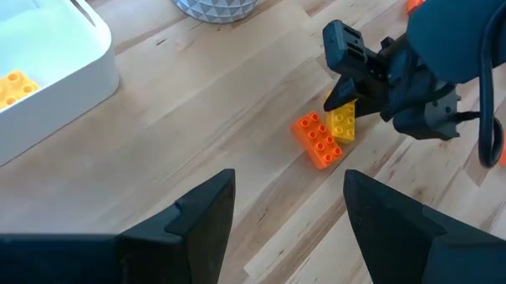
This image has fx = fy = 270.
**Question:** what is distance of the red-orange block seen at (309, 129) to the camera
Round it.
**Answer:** The z-distance from the camera to the red-orange block seen at (309, 129) is 32 centimetres.

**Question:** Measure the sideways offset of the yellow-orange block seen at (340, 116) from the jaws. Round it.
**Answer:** For the fingers to line up with the yellow-orange block seen at (340, 116), the hand should shift 7 centimetres right.

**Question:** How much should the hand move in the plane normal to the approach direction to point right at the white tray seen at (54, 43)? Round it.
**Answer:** The in-plane displacement between the gripper axis and the white tray seen at (54, 43) amounts to 24 centimetres left and 5 centimetres up.

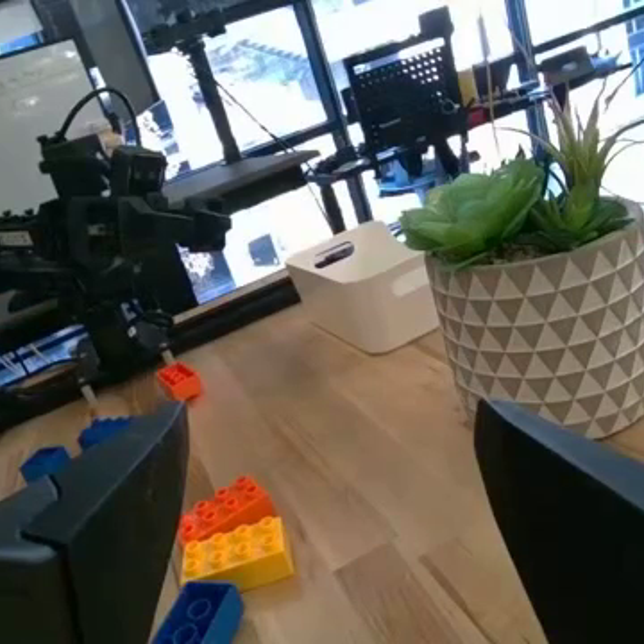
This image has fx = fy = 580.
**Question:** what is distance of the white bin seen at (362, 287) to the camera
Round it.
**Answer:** The z-distance from the camera to the white bin seen at (362, 287) is 54 centimetres.

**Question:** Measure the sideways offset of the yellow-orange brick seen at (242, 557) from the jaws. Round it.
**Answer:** For the fingers to line up with the yellow-orange brick seen at (242, 557), the hand should shift 3 centimetres left.

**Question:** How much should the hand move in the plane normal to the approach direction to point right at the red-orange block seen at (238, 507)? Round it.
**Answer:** The in-plane displacement between the gripper axis and the red-orange block seen at (238, 507) amounts to 4 centimetres left and 19 centimetres down.

